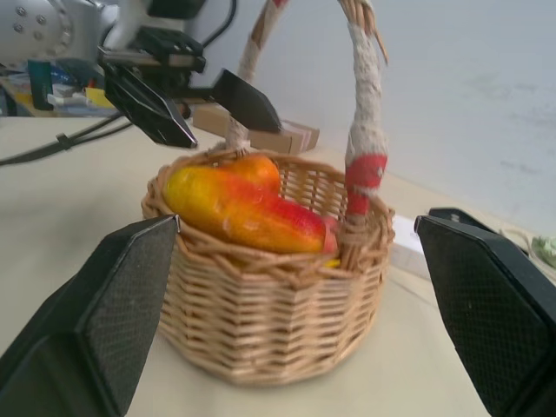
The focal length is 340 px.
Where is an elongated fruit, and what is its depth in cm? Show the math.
Pixel: (240, 212)
Edge pixels: (169, 179), (325, 251)
Size in the image = √((325 - 169)² + (251 - 179)²) = 172 px
Actual size ≈ 10.9 cm
Depth = focal length · actual size / size in the image = 340 · 10.9 / 172 = 21.5 cm
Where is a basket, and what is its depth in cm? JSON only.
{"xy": [259, 317], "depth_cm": 20.2}
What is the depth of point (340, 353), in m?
0.24
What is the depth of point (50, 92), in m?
1.17
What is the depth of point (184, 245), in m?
0.20
